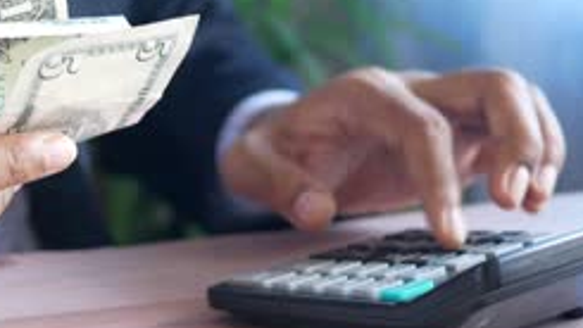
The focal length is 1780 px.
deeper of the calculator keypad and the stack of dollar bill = The calculator keypad
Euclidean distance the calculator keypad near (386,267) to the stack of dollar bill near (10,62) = 21.0 centimeters
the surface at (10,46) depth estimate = 62.9 centimeters
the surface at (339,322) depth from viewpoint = 70.6 centimeters
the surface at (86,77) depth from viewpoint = 63.5 centimeters
